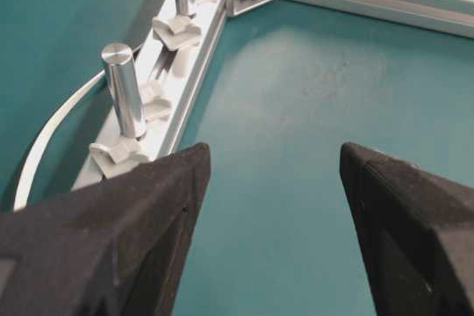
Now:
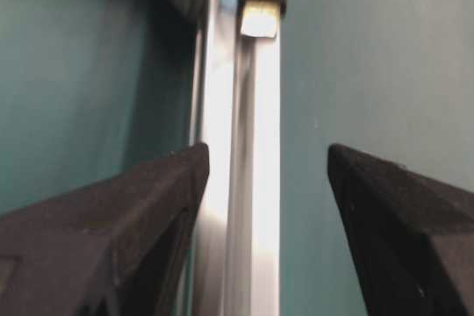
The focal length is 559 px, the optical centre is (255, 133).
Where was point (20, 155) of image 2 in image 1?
out of view
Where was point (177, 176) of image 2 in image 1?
on the gripper
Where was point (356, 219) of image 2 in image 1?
on the gripper
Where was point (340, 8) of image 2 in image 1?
out of view
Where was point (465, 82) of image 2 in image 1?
out of view
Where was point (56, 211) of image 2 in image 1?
on the gripper
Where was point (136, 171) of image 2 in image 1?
on the gripper
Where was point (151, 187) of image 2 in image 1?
on the gripper
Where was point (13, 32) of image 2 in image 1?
out of view
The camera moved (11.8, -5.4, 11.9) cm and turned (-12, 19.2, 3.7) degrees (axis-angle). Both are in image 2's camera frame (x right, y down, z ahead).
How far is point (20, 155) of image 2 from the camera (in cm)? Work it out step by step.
Same point in image 1: out of view, so can't triangulate
Depth by eye ≈ 20.0 cm
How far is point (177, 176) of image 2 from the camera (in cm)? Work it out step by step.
Same point in image 1: it moves with the camera, so can't triangulate
Depth by eye ≈ 12.6 cm
